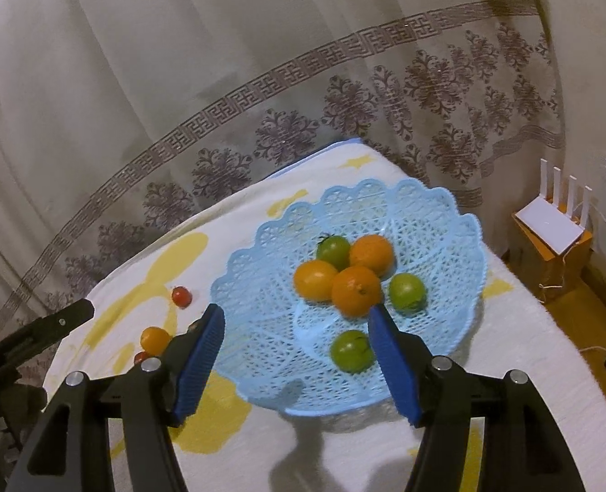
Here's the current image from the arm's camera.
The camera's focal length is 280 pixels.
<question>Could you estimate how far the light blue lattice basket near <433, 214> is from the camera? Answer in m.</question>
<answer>0.21</answer>
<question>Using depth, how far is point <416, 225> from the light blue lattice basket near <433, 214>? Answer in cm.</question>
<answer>2</answer>
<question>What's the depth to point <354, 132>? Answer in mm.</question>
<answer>562</answer>
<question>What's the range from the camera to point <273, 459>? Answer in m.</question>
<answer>0.16</answer>
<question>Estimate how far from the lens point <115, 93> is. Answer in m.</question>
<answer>0.41</answer>
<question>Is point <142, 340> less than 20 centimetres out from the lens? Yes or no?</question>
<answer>no</answer>
